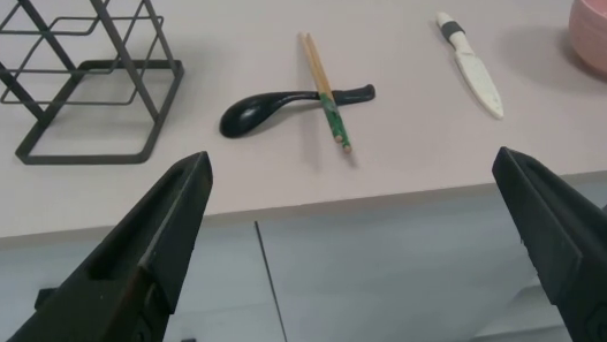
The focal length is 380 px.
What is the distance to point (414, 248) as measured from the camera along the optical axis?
0.392m

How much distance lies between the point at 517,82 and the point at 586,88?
0.074 m

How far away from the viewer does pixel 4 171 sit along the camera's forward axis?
0.325m

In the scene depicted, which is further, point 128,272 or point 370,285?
point 370,285

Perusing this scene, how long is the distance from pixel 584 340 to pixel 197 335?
546 mm

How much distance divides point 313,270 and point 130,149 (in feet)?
0.706

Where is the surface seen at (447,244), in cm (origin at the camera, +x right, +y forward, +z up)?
(15.5, 39.5, -8.0)

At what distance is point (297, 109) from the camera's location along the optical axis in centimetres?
36.1

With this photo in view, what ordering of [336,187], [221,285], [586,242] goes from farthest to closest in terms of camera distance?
[221,285] > [336,187] > [586,242]

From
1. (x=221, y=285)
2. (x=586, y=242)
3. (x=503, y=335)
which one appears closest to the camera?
(x=586, y=242)

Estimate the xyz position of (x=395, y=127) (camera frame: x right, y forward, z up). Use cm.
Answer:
(8.5, 34.3, 4.0)

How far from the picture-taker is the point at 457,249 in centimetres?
41.0

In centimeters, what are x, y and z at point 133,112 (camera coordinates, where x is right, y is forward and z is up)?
(-16.1, 36.5, 5.5)

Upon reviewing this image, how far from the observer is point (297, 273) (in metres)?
0.407

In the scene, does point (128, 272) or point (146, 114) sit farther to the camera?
point (146, 114)

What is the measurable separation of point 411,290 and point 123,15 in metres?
0.529

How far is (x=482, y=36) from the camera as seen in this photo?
456mm

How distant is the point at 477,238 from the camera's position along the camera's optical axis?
0.395 meters

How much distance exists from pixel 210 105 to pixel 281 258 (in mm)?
165

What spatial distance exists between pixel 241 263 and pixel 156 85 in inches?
7.84

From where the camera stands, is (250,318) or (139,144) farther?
(250,318)

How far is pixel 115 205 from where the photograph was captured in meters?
0.294

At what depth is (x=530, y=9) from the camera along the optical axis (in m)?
0.511
